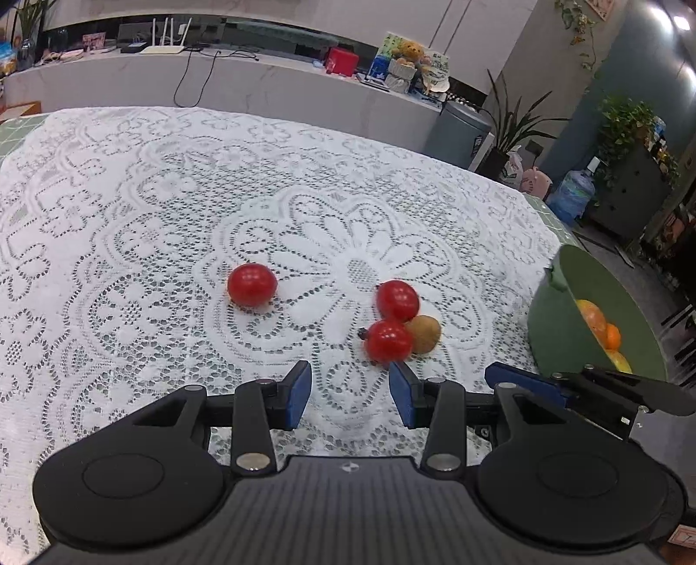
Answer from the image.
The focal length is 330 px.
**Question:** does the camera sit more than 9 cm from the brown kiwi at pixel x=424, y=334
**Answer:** Yep

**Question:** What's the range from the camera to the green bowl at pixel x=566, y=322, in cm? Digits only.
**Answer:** 21.4

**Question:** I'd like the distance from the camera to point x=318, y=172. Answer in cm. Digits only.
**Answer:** 35.8

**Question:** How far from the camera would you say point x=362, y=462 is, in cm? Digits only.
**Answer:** 6.1

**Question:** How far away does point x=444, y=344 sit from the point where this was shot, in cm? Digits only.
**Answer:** 24.7

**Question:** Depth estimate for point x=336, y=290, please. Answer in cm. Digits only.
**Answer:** 24.5

